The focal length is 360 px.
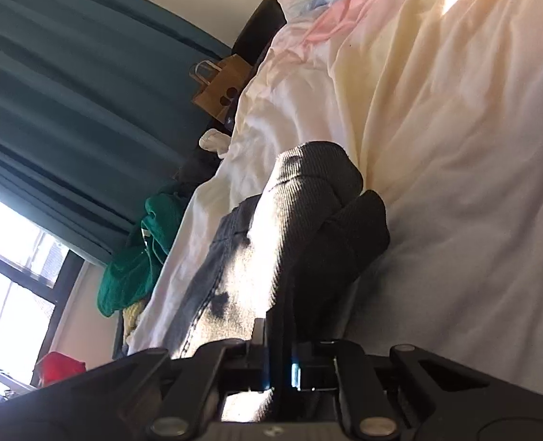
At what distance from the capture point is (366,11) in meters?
0.38

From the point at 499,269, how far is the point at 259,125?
424 mm

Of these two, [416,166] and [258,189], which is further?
[258,189]

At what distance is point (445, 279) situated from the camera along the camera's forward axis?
127mm

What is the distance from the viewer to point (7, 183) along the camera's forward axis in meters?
1.26

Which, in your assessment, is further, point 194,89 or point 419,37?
point 194,89

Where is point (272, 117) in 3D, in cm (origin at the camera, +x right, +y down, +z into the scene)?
(0.1, -13.6, 45.8)

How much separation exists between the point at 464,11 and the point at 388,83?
0.279 feet

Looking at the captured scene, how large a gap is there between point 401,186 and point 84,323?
65.37 inches

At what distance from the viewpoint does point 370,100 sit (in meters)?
0.26

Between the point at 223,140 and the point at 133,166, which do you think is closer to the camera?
the point at 223,140

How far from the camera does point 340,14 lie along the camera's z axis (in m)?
0.46

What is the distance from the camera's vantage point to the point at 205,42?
5.670 ft

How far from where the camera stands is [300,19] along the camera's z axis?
59.5 cm

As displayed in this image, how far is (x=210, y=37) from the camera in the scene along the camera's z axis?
173.9cm

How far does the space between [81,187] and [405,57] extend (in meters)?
1.50

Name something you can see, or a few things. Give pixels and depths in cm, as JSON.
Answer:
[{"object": "bed sheet", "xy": [508, 183], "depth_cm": 12.4}]

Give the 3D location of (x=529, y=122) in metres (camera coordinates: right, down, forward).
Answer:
(0.115, -0.046, 0.125)
